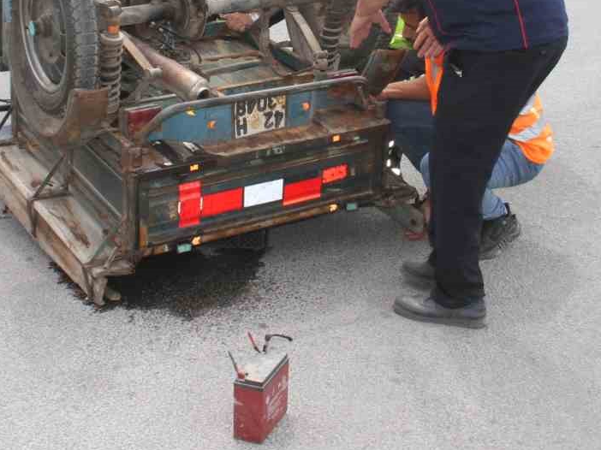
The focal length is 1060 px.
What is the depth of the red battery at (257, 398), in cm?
323.8
